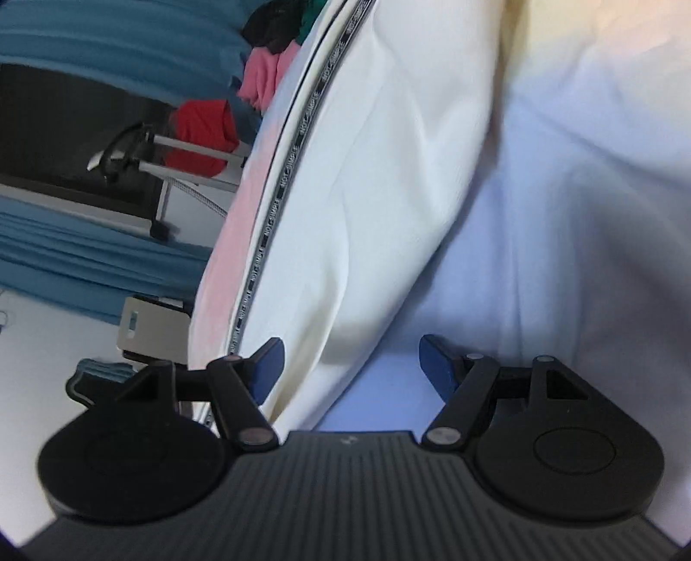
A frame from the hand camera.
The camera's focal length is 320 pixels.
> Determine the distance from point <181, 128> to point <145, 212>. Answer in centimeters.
87.5 centimeters
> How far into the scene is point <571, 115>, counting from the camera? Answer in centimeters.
9.8 centimeters
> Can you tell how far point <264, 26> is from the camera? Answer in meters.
1.000 meters
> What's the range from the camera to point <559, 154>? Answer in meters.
0.104 meters
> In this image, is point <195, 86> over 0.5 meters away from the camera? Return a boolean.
True
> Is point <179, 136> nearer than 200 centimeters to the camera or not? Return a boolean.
True
